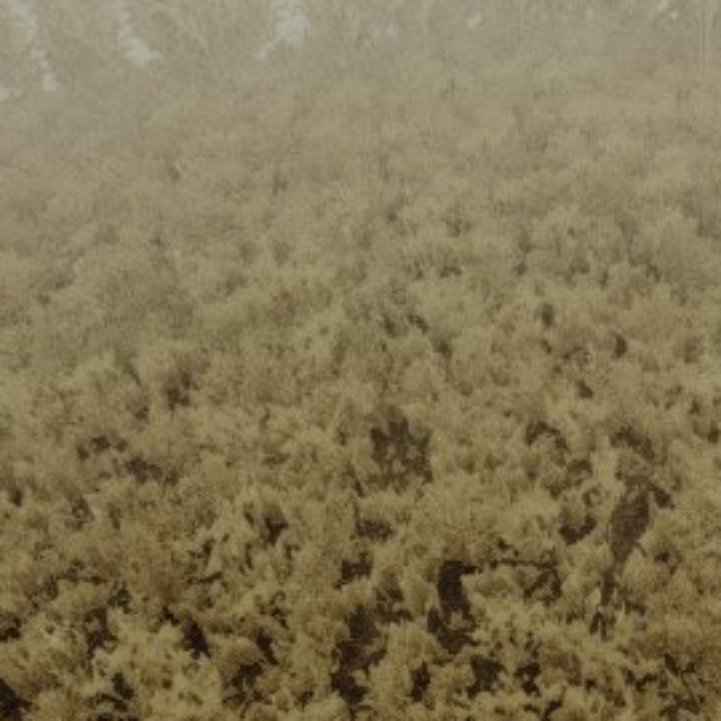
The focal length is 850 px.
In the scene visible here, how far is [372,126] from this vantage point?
1172 centimetres

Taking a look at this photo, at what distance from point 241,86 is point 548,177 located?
22.8 feet

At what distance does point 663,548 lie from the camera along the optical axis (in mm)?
5439

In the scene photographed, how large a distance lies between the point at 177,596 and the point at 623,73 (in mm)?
8572

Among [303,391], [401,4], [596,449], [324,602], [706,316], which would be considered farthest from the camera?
[401,4]

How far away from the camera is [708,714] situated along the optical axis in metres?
4.15

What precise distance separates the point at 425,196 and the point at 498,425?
4004mm

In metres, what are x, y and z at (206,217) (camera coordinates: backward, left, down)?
(-10.49, 1.75, -1.74)

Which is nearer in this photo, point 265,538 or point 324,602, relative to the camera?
point 324,602

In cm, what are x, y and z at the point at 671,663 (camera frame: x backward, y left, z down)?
(-484, -182, 174)

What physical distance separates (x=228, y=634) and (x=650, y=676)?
2.53 metres

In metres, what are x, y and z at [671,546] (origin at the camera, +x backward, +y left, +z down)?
(-5.32, -2.01, 1.18)

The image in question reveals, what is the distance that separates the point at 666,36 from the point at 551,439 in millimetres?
7943

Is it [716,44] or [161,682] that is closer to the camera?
[161,682]

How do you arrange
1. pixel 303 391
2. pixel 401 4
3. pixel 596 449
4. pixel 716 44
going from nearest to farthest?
pixel 596 449 < pixel 303 391 < pixel 716 44 < pixel 401 4

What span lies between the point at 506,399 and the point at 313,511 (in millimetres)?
1840

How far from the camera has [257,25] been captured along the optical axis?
1741cm

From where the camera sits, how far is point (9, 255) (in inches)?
390

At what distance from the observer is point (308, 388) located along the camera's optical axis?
7.37 metres

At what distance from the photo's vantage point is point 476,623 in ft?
17.7

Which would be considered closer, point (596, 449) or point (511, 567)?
point (511, 567)

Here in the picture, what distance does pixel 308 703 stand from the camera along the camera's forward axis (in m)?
5.29

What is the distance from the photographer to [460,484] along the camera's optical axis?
19.5 ft
